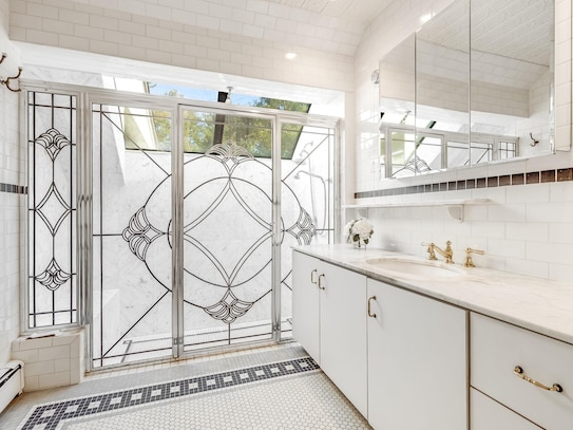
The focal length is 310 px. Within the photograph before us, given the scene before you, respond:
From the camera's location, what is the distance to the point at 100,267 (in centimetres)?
215

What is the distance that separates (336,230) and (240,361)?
1357 millimetres

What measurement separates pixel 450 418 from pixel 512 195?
105 cm

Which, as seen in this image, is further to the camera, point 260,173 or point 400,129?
point 260,173

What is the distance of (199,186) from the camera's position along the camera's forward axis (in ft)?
7.88

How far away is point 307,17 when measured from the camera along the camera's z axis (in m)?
2.42

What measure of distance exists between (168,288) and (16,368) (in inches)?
38.0

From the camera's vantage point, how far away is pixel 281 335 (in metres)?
2.66

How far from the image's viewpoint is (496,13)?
61.9 inches

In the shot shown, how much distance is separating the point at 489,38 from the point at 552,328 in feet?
4.89

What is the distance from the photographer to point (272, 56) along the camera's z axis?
97.9 inches

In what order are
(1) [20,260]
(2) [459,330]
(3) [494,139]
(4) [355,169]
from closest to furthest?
1. (2) [459,330]
2. (3) [494,139]
3. (1) [20,260]
4. (4) [355,169]

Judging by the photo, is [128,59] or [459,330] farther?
[128,59]

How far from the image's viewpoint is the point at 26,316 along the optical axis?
1991 mm

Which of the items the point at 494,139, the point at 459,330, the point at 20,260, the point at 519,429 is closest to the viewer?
the point at 519,429

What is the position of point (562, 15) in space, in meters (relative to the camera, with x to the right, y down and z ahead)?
(1.16, -0.84, 1.32)

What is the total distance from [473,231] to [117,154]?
2.34m

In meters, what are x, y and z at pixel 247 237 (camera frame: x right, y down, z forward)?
(-0.33, 0.19, 2.55)

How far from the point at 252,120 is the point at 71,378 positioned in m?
2.26

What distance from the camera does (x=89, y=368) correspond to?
212cm

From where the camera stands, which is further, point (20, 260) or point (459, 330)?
point (20, 260)

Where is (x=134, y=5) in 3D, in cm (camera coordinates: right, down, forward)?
(-105, -144, 209)

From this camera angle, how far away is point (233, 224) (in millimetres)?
2509
